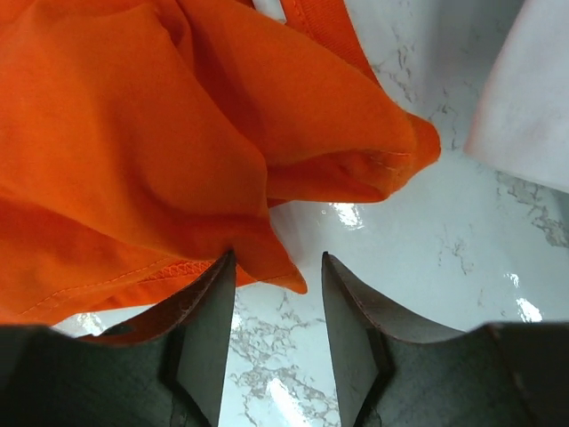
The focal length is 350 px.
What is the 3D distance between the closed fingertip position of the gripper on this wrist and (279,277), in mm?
11

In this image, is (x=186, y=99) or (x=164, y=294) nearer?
(x=186, y=99)

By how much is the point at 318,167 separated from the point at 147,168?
2.48 inches

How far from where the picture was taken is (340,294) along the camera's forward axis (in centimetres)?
9.8

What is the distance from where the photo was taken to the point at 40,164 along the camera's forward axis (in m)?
0.12

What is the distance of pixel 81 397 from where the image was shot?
3.9 cm

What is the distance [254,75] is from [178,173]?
0.04 metres

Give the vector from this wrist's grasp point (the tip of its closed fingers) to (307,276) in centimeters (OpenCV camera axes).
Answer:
(1.4, 1.0, 2.3)

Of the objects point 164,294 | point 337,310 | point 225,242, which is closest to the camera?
point 337,310

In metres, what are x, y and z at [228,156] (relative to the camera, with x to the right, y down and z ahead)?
(-0.019, -0.020, 0.119)

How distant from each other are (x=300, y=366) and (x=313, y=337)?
0.063 ft

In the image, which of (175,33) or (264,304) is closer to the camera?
(175,33)

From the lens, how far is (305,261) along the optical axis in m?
0.17

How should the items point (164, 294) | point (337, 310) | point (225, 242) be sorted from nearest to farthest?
point (337, 310) → point (225, 242) → point (164, 294)

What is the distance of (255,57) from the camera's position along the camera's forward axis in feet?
0.38

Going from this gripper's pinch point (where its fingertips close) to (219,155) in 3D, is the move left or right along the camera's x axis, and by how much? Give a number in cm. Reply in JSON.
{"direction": "left", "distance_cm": 2.0}

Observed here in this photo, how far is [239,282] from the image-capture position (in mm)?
163

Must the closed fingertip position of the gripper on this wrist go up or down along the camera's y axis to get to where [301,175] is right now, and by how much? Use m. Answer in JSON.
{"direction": "up", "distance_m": 0.036}

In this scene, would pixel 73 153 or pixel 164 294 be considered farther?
pixel 164 294

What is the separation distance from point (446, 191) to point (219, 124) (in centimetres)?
11.2

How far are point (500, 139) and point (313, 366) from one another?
140 millimetres

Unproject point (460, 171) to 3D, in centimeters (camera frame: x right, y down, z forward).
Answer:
(8.4, -2.0, 16.2)

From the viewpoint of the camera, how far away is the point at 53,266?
143 mm

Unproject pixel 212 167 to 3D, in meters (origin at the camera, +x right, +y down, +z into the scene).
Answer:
(-0.024, -0.016, 0.119)

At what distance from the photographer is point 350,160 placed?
131 millimetres

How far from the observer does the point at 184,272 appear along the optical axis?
0.16 metres

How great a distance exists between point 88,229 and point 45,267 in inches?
0.90
